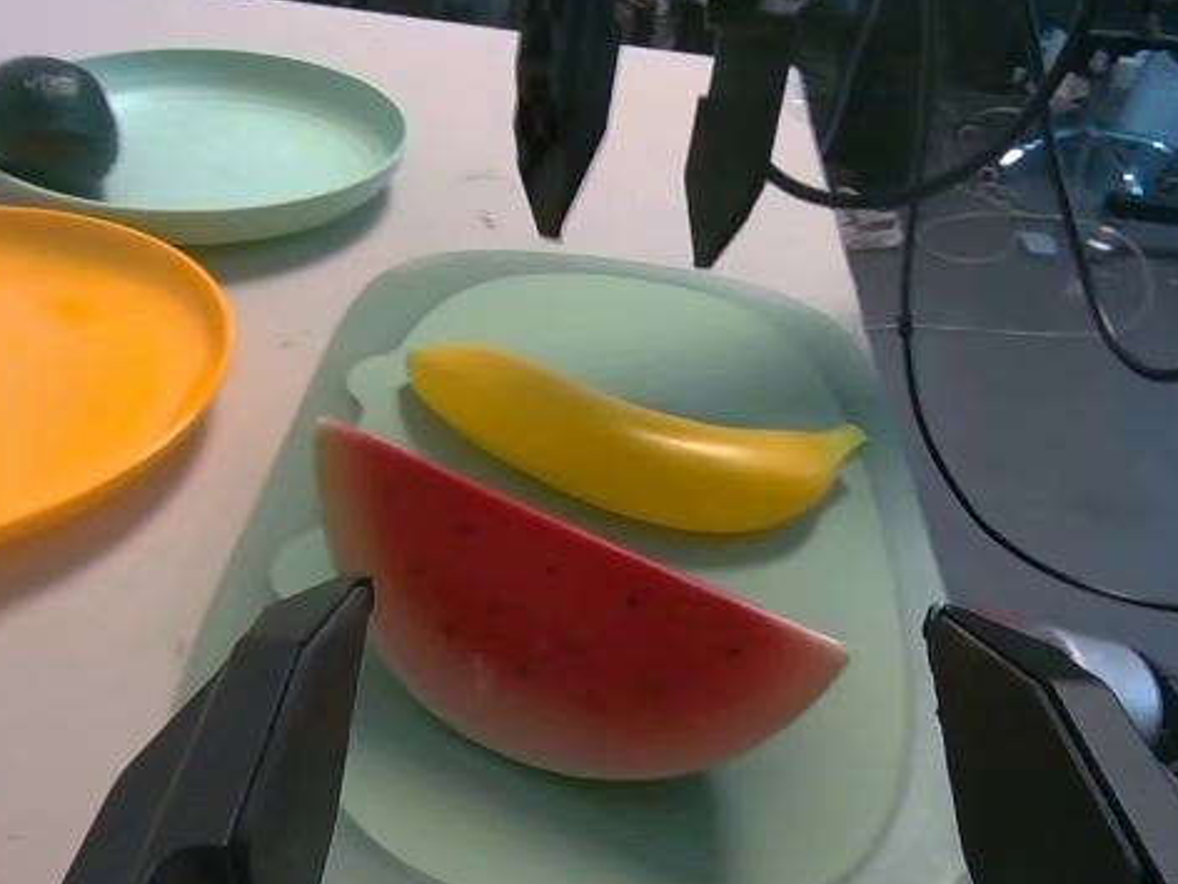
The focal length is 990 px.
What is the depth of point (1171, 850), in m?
0.080
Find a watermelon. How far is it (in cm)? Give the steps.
Position in the image: (567, 633)
Opposite edges: (332, 548), (765, 740)
Size in pixels = sqrt((765 - 332)^2 + (740 - 548)^2) = 474 px
Actual size: about 11.2 cm
Distance from the camera = focal length * actual size / size in pixels = 990 * 11.2 / 474 = 23.4 cm
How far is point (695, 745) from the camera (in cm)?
22.2
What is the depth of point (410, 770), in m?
0.245
